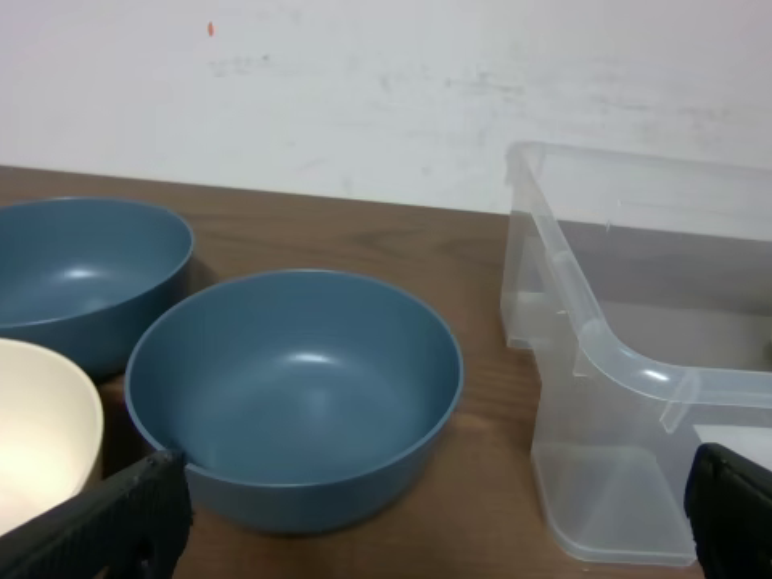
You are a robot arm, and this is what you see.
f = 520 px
(1) Looking at the image, is the white bowl @ x=4, y=399 situated on the gripper's left or right?
Options: left | right
Solution: left
(2) Quick check: fingertips to the white bowl @ x=4, y=399, along the approach axis, how far?
Options: 22.5 centimeters | 13.5 centimeters | 37.6 centimeters | 8.1 centimeters
Solution: 13.5 centimeters
